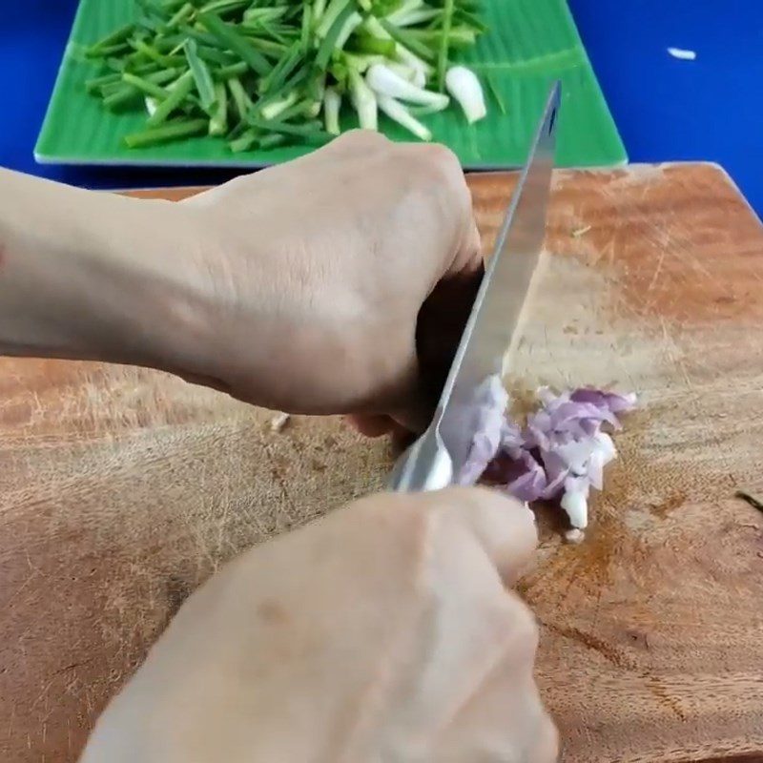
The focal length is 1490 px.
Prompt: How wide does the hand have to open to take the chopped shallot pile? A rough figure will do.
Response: I'd estimate 63 millimetres.

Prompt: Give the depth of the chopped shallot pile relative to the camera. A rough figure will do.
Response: 615 millimetres.

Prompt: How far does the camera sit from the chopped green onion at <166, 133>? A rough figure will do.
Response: Looks like 820 millimetres.

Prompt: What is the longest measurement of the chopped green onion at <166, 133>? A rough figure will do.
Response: It's about 46 millimetres long.

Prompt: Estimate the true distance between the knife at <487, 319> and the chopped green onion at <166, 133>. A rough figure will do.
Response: Around 303 millimetres.

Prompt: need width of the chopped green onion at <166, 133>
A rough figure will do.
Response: roughly 9 millimetres

